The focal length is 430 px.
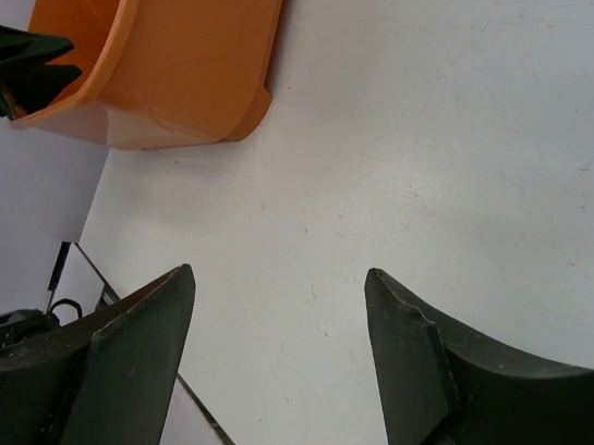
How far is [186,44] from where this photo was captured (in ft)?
1.18

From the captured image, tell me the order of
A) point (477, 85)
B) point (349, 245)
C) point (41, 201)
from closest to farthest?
1. point (477, 85)
2. point (349, 245)
3. point (41, 201)

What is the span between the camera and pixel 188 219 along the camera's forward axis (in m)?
0.51

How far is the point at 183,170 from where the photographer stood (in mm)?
545

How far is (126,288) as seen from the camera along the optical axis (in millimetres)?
591

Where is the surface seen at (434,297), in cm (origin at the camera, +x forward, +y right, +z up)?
(27.5, 8.9, -4.9)

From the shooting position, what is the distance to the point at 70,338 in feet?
0.27

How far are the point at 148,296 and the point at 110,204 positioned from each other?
2.129ft

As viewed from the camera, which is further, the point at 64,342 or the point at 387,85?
the point at 387,85

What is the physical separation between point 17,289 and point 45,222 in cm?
13.3

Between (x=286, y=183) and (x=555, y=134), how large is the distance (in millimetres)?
224

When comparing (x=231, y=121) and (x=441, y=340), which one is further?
(x=231, y=121)

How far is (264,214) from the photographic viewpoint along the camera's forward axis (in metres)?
0.41

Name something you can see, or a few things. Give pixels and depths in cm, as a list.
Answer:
- bin (178, 61): 36.0 cm

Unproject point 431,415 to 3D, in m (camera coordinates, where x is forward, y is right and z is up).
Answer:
(0.078, 0.025, -0.036)

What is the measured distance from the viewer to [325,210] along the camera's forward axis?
0.36m

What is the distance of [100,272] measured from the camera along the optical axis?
0.67m

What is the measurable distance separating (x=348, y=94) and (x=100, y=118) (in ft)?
0.77
